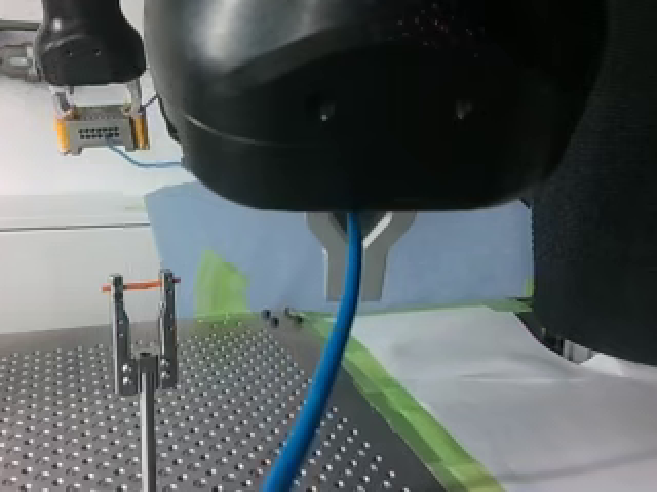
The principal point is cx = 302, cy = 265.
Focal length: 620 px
Query: What are the coordinates, in mm, of the green tape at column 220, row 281 in a camera-centered frame with axes x right, y down, z forward?
Result: (-101, 20, 767)
